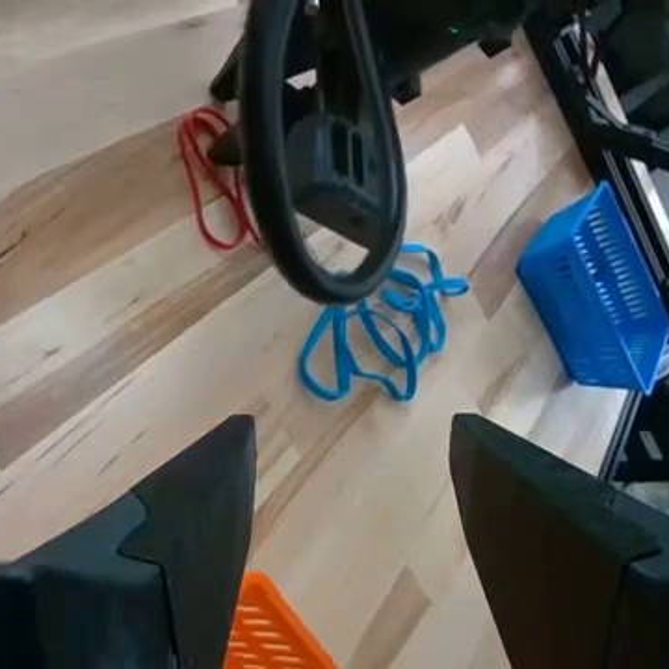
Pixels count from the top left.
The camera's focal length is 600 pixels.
**Measure how far the orange basket at column 272, row 640 is from the gripper's fingertips.**
171 mm

**how far ahead along the gripper direction is the blue basket at column 586, row 285**
354 mm

**is the blue basket at column 586, row 285 more right than the gripper fingers**
yes

